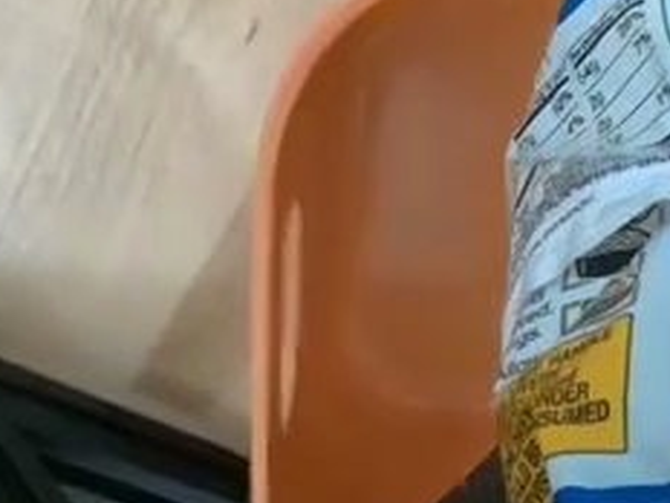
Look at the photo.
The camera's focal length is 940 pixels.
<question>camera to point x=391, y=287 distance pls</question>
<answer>0.246 m from the camera.</answer>
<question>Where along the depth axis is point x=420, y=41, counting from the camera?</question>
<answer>Roughly 0.220 m.</answer>
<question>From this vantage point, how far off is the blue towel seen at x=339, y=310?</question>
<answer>I'd need a view that shows the blue towel, and this one doesn't.</answer>
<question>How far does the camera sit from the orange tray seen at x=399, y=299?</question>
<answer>Estimated at 0.247 m.</answer>
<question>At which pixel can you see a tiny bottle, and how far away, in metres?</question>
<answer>I don't see any tiny bottle in this image.</answer>
